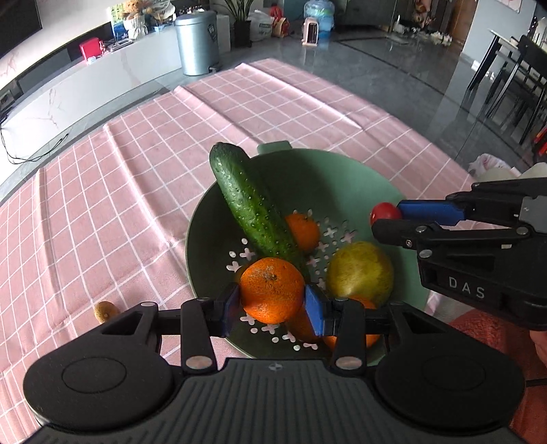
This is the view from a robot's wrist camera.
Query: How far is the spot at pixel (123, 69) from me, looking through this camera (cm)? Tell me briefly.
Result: Around 111.9cm.
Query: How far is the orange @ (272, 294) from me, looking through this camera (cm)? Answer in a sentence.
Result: I'd estimate 14.0cm.
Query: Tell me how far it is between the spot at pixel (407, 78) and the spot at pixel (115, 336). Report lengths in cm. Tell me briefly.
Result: About 216.5cm, straight-line.
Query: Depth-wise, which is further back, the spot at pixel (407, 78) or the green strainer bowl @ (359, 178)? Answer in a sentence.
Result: The spot at pixel (407, 78) is further.
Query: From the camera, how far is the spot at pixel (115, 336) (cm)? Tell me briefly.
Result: 6.3cm, roughly.
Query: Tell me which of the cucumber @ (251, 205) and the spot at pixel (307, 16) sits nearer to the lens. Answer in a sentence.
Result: It's the cucumber @ (251, 205).
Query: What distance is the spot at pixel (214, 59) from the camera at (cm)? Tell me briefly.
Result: Estimated at 130.5cm.
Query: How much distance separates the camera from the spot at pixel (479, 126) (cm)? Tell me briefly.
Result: 130.5cm, roughly.
